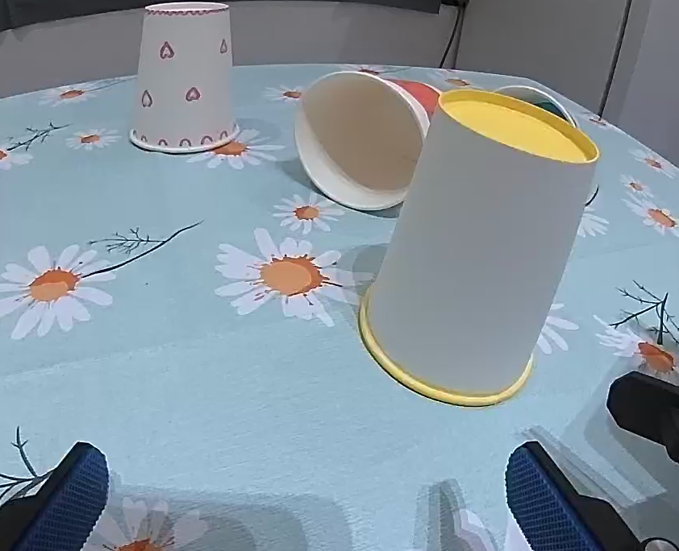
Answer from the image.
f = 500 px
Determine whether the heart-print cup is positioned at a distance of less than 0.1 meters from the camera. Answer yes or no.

No

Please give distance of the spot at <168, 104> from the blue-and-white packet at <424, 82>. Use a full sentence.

This image doesn't seem to have a blue-and-white packet in it.

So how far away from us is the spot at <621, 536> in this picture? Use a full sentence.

In this image, the depth of the spot at <621, 536> is roughly 0.068 meters.

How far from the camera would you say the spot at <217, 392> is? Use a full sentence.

The camera sees the spot at <217, 392> at a depth of 0.157 meters.

